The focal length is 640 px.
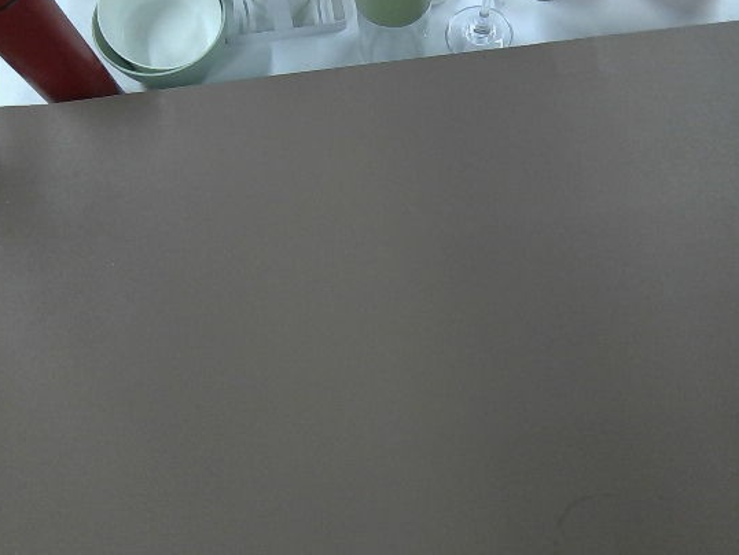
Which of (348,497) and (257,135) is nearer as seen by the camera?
(348,497)

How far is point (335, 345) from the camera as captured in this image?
0.483 m

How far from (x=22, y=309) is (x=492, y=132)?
1.311ft

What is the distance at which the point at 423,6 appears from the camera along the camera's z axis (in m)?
0.565

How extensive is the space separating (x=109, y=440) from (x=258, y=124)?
0.274 m

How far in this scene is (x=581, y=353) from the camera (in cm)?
47.3

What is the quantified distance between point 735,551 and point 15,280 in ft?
1.848

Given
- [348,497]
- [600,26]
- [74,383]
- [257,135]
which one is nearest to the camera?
[348,497]

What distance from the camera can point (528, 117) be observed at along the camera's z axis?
0.529m

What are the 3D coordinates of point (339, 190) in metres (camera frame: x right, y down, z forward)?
(-0.024, -0.071, 0.517)

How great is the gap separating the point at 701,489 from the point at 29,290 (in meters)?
0.519

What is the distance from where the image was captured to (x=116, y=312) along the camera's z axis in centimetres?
49.6

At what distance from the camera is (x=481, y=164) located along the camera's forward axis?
519mm

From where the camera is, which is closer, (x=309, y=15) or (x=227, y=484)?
(x=227, y=484)

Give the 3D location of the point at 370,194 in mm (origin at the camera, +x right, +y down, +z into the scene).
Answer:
(1, -67, 515)

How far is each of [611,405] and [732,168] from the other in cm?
22.1

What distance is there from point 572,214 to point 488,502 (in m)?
0.227

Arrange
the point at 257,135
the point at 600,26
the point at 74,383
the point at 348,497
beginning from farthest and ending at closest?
the point at 600,26
the point at 257,135
the point at 74,383
the point at 348,497

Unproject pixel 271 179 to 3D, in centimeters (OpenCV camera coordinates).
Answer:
(-8.0, -8.0, 52.2)

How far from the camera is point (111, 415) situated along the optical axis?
475 mm

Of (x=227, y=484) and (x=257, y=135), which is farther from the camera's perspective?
(x=257, y=135)

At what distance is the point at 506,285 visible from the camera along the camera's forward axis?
0.490 m

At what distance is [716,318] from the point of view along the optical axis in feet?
1.563
